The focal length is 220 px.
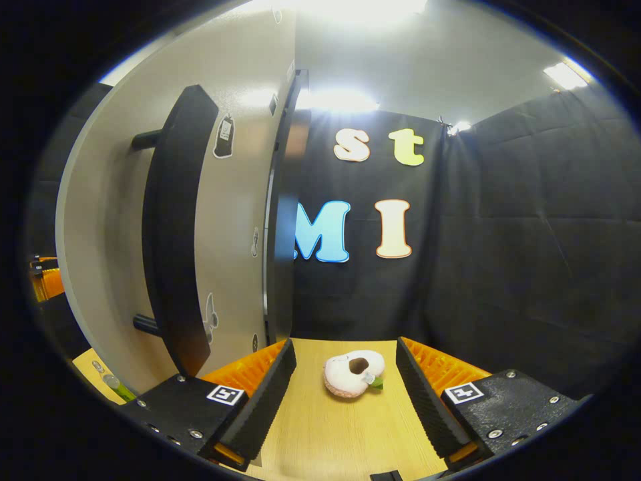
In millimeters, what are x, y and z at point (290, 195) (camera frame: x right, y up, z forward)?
(-74, 125, 510)

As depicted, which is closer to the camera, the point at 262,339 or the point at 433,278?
the point at 262,339

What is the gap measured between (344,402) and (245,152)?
2.099ft

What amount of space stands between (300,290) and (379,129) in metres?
1.04

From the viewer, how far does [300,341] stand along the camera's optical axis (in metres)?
0.72

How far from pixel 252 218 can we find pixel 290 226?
0.865 feet

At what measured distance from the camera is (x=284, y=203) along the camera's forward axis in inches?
16.75

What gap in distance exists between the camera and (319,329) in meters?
0.89

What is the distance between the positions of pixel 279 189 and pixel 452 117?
67.41 inches

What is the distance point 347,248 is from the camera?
908 millimetres

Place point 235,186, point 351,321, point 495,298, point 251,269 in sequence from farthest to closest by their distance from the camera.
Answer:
point 351,321
point 495,298
point 251,269
point 235,186

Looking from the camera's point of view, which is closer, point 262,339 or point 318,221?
point 262,339

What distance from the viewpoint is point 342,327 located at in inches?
34.90

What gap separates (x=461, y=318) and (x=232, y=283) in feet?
2.71

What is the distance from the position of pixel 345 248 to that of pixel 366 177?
0.40m

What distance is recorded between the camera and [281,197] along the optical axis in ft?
1.27

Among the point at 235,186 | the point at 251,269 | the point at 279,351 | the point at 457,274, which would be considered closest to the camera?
the point at 279,351

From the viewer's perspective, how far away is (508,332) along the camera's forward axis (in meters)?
0.44

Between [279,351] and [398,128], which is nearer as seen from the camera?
[279,351]

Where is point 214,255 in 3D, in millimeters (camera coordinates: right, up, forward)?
(-99, -15, 182)

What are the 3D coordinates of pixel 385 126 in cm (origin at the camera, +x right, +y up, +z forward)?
(35.2, 74.9, 102.7)

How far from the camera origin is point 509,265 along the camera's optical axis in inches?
20.27

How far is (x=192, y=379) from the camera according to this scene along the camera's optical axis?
0.232 feet
